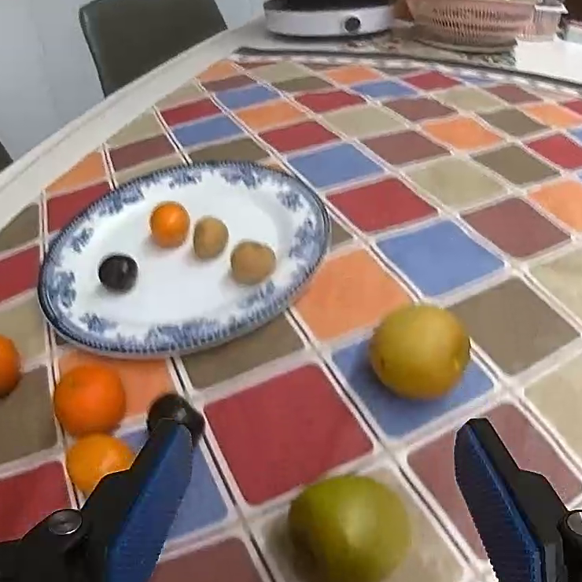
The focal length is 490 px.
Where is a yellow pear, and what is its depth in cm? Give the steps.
Pixel: (421, 350)
Opposite edges: (368, 351), (470, 351)
Span in the image = 470 − 368 = 102 px
Actual span ≈ 5.0 cm
Depth = focal length × actual span ÷ span in the image = 490 × 5.0 ÷ 102 = 24.0 cm
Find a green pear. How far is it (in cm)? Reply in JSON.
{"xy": [350, 531], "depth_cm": 15.7}
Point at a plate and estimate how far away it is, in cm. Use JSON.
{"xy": [81, 321], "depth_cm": 28.4}
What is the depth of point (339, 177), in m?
0.413
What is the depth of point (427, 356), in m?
0.222
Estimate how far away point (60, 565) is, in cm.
6.2
